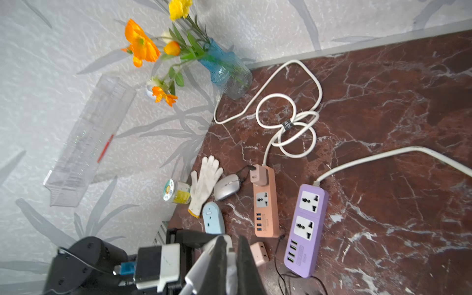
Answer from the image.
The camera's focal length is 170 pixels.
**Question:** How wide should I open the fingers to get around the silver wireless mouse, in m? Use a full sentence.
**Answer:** A gripper closing on the silver wireless mouse needs an opening of about 0.057 m.

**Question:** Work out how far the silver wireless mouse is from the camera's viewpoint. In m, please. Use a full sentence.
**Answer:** Looking through the camera, the silver wireless mouse is about 0.513 m away.

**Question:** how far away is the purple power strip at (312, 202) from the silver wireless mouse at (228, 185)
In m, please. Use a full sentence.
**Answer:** From the silver wireless mouse at (228, 185) to the purple power strip at (312, 202) it is 0.246 m.

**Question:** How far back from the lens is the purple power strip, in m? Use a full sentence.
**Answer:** The purple power strip lies at roughly 0.336 m from the camera.

